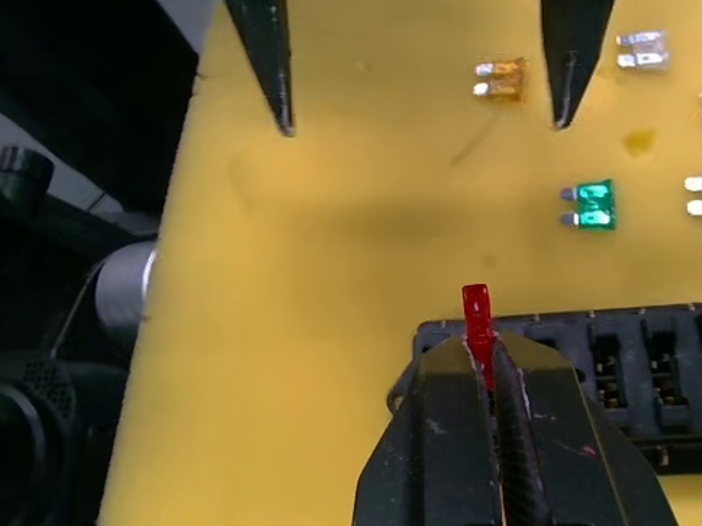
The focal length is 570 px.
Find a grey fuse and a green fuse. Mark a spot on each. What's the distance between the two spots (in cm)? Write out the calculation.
Grey fuse: at (643, 49), depth ~ 22.1 cm
Green fuse: at (592, 202), depth ~ 19.7 cm
Offset in the image plane ~ 7.1 cm
Depth offset = 22.1 - 19.7 = 2.4 cm
Straight-line distance = sqrt(offset in the image plane**2 + depth offset**2) = sqrt(7.1**2 + 2.4**2) = 7.5 cm
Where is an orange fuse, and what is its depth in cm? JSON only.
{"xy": [501, 78], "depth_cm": 22.4}
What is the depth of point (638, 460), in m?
0.07
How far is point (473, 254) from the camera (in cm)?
20.1
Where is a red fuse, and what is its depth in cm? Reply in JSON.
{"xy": [477, 318], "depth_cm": 10.1}
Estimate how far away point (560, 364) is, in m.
0.08
